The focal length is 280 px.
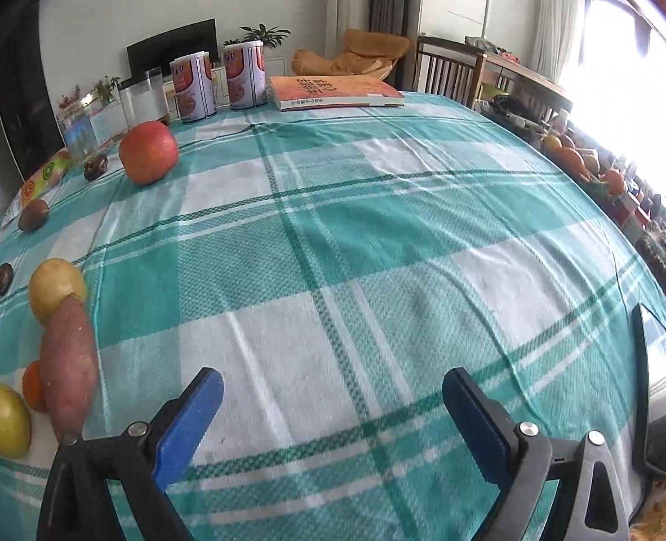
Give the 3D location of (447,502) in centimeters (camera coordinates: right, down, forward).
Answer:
(5.0, 9.7, 7.9)

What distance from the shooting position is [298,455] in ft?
0.312

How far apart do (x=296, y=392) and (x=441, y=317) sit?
0.086m

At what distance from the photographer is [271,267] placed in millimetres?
162

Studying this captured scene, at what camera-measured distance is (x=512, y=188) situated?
24.7 cm

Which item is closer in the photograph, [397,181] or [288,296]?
[288,296]

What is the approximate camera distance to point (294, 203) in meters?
0.204

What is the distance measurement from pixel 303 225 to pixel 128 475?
0.170 metres

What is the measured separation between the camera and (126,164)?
0.667 feet

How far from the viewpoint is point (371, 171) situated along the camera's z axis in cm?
23.7

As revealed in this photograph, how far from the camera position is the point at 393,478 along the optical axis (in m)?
0.089

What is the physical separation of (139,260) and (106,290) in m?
0.034

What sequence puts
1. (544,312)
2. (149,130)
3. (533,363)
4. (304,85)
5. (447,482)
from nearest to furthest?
(447,482) → (533,363) → (544,312) → (149,130) → (304,85)

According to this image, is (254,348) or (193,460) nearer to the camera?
(193,460)

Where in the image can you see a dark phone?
(653, 388)

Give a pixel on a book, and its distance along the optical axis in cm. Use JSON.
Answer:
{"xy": [332, 91], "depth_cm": 37.1}

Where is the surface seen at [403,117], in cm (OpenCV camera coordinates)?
(10.3, -22.8, 35.7)

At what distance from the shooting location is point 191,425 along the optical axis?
0.074 metres

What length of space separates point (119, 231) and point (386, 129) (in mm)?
315
